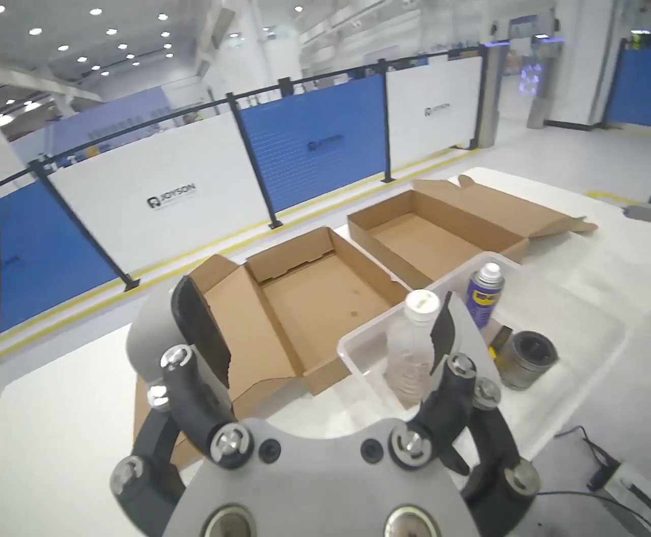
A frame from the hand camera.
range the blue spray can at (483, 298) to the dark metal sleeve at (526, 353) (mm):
86
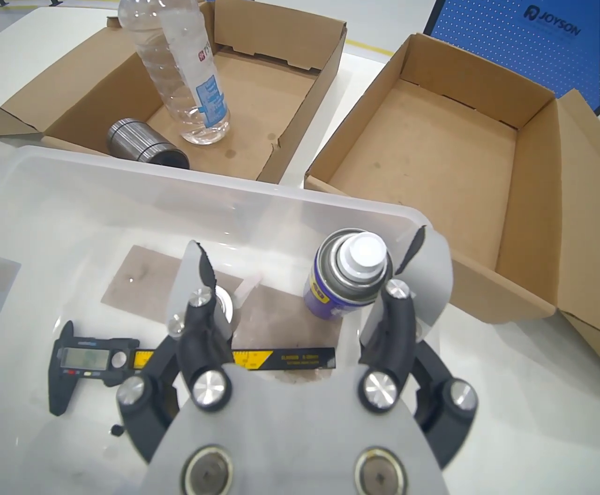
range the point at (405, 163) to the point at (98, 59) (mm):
434
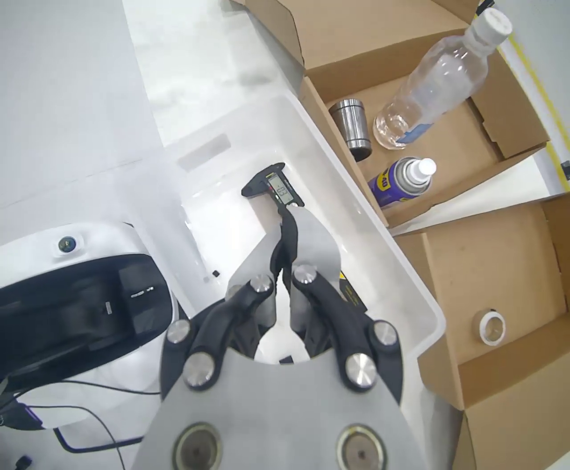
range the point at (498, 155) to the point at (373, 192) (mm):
279
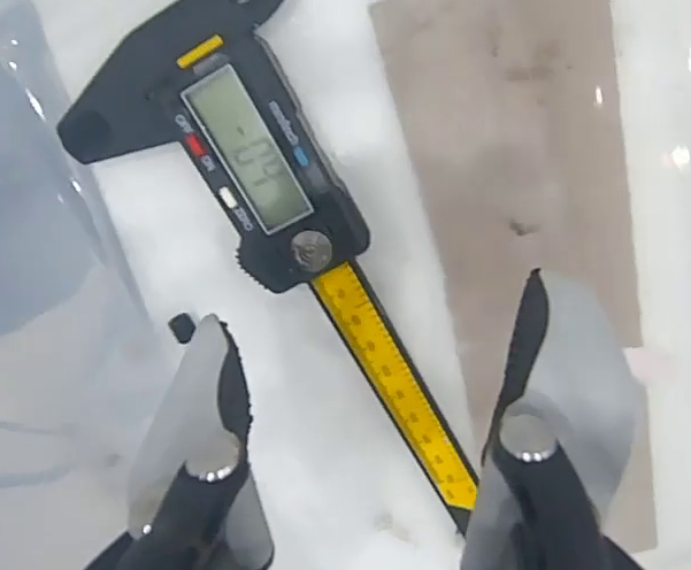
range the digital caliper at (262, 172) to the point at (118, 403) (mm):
98
